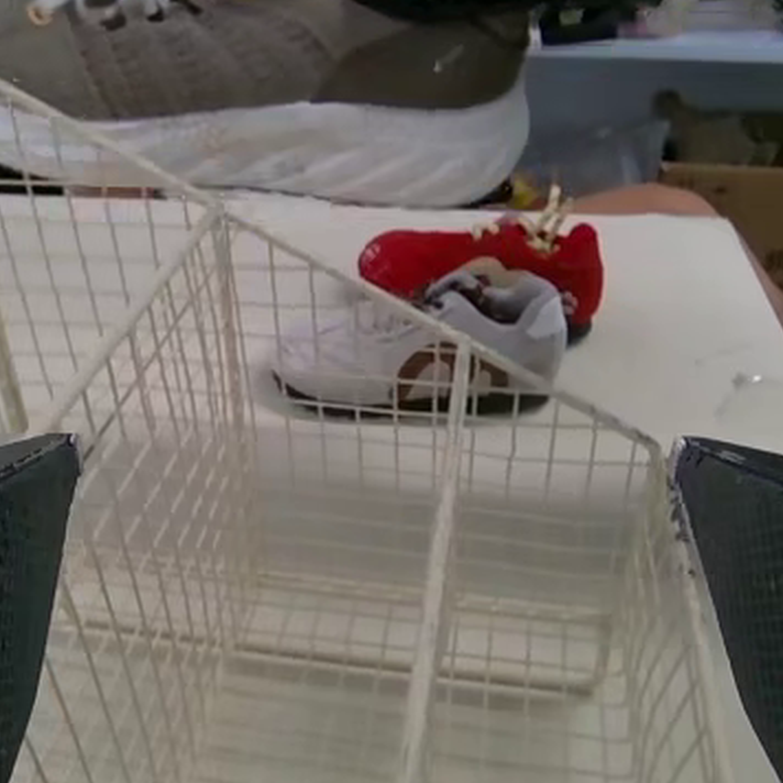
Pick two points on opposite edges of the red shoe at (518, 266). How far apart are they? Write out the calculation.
Actual size: about 14.6 cm
Edges: (384, 233), (601, 287)
Size in the image = sqrt((601 - 384)^2 + (287 - 233)^2) = 224 px
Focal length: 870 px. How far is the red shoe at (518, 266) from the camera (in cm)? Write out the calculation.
Distance from the camera = focal length * actual size / size in the image = 870 * 14.6 / 224 = 56.7 cm
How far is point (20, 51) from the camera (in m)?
0.330
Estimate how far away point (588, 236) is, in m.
0.536
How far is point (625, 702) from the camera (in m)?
0.322
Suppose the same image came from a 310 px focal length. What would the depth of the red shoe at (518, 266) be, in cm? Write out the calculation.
Distance from the camera = focal length * actual size / size in the image = 310 * 14.6 / 224 = 20.2 cm
